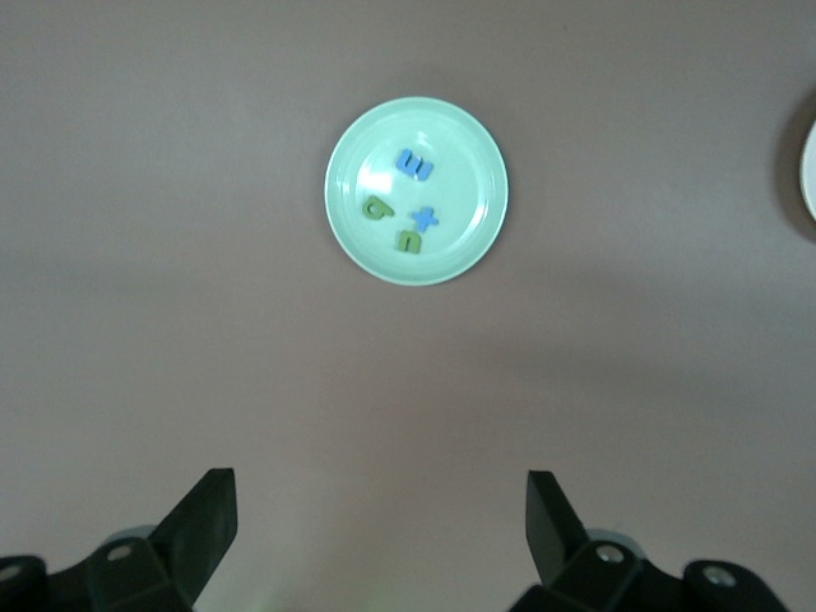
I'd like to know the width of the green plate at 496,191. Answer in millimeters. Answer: 200
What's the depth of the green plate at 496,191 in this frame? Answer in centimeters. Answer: 53.9
